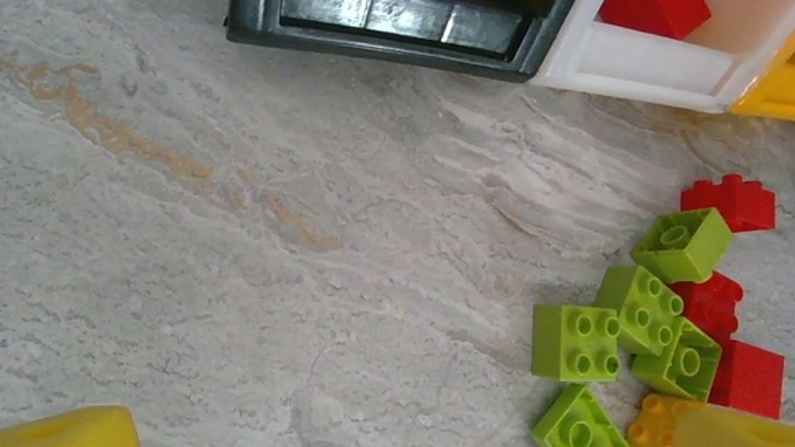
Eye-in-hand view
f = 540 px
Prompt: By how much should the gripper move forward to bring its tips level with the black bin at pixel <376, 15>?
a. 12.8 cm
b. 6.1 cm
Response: a

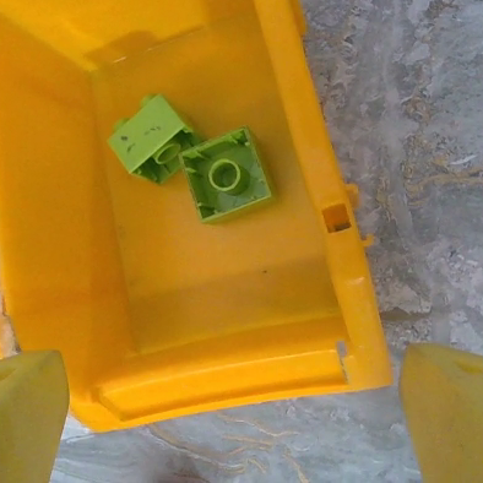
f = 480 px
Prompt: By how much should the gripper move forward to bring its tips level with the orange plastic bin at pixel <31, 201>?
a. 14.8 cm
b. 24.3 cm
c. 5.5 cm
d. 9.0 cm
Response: d

